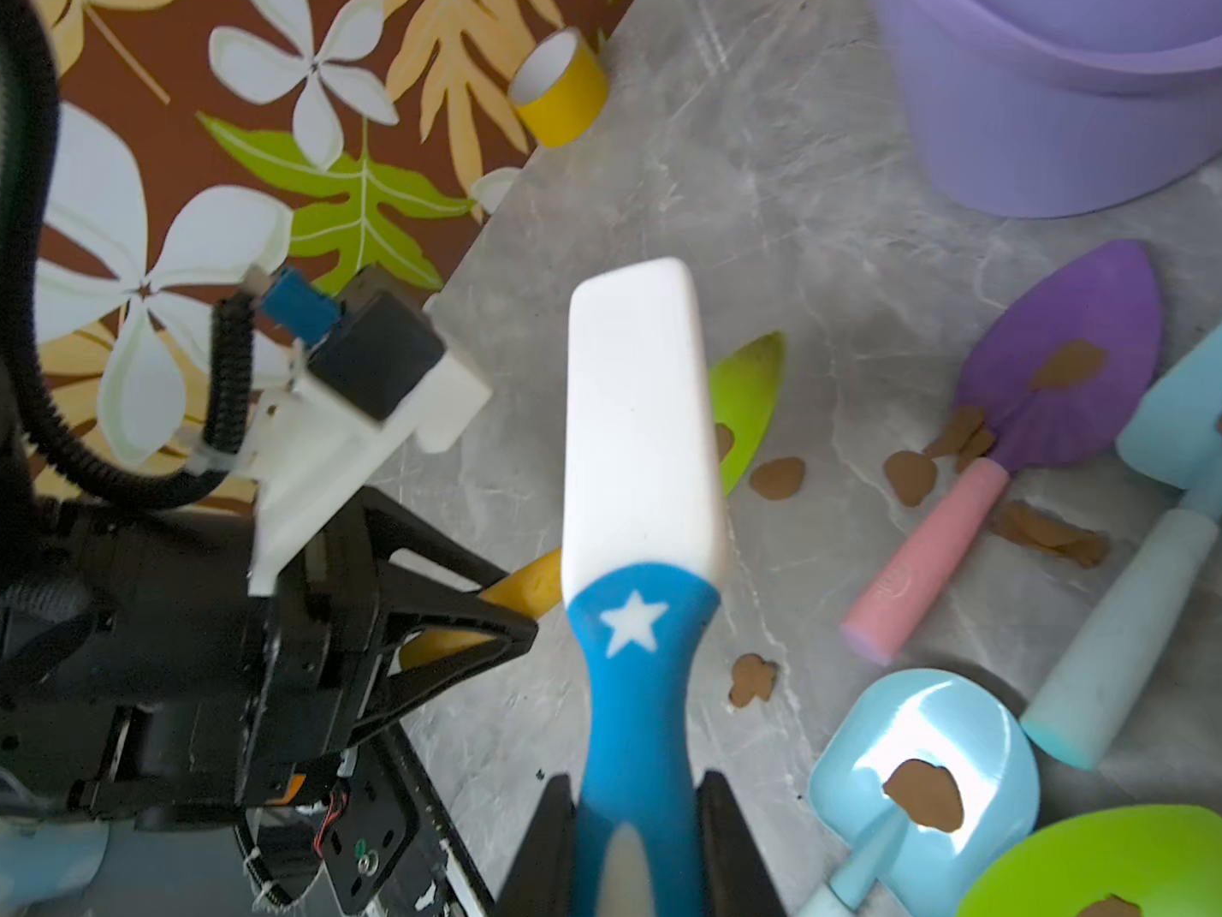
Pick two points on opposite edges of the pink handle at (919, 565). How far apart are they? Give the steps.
True size ≈ 10.4 cm
Opposite edges: (859, 654), (991, 460)
Apparent size = √((991 - 859)² + (654 - 460)²) = 235 px
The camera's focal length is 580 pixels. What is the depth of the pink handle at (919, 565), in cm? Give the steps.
Depth = focal length · true size / apparent size = 580 · 10.4 / 235 = 25.7 cm
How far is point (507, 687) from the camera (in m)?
0.38
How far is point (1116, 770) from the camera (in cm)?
21.9
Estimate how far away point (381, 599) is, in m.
0.18
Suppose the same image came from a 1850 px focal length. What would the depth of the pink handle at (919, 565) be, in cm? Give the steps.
Depth = focal length · true size / apparent size = 1850 · 10.4 / 235 = 81.9 cm
